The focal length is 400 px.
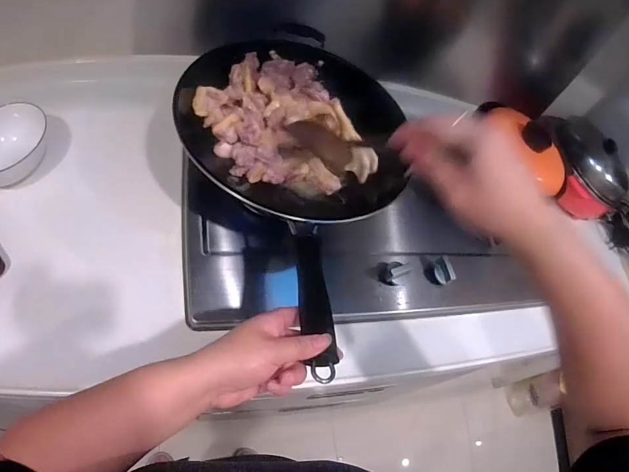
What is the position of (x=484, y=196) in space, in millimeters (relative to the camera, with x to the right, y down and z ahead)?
(107, -27, 238)

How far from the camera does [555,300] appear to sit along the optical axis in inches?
9.43

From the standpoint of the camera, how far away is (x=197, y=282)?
1.700 feet

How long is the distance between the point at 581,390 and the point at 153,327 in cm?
48.0

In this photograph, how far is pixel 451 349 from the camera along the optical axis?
603 millimetres

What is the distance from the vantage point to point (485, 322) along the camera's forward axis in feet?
2.11

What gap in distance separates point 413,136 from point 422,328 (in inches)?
15.63

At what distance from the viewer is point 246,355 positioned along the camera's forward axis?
0.30 m

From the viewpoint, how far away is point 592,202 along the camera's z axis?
1.03m

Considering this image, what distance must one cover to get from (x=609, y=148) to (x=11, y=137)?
4.195ft

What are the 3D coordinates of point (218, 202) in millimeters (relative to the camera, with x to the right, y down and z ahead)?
(-144, -52, 597)

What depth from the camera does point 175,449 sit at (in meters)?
1.09

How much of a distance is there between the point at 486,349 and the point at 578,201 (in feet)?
2.26

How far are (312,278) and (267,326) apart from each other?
82 millimetres

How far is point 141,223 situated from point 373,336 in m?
0.37

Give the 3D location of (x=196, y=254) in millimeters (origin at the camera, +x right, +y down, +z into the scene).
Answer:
(-163, 24, 543)

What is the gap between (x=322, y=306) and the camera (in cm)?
37.5

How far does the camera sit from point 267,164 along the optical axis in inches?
21.60
